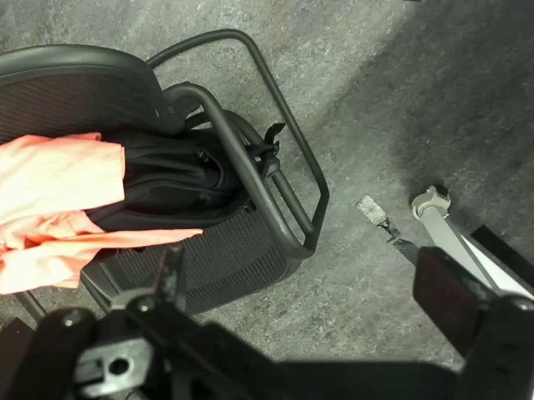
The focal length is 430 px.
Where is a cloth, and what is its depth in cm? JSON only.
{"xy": [46, 177], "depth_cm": 50.1}
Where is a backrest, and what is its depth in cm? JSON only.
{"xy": [54, 90], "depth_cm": 45.0}
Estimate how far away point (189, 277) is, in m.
1.044
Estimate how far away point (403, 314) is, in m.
1.456
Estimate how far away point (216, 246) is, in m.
0.994
